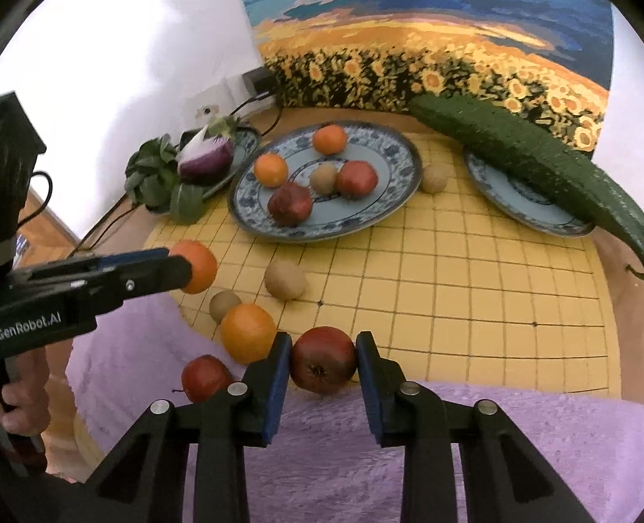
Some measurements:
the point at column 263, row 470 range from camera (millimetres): 100
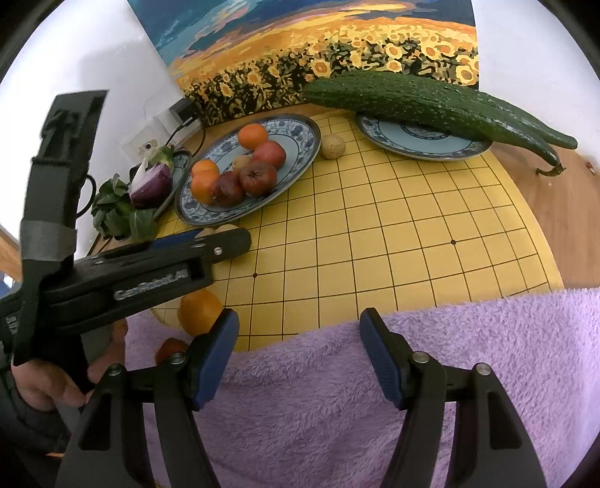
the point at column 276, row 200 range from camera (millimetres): 201
